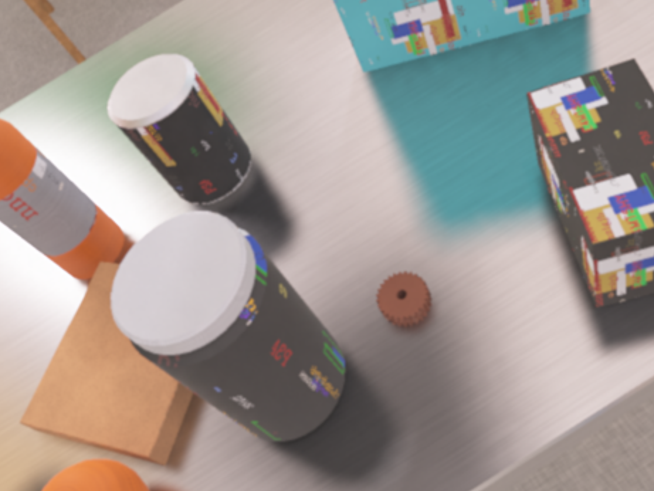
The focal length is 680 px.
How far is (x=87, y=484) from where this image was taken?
1.332 ft

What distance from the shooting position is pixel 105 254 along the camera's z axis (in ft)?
1.876

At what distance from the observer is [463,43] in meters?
0.570

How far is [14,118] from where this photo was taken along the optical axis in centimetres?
74.8

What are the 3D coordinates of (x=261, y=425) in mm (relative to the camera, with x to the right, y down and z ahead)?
(-39, 106, 413)

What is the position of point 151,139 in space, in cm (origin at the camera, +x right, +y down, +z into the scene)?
(-13.1, -7.9, 50.5)

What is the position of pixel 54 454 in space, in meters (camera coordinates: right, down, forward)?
(-0.195, 0.149, 0.501)

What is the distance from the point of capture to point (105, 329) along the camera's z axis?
51.7 centimetres

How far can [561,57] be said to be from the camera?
53.1cm

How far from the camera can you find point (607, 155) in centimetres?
38.4

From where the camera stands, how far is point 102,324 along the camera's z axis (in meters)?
0.521

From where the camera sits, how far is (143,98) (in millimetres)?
502
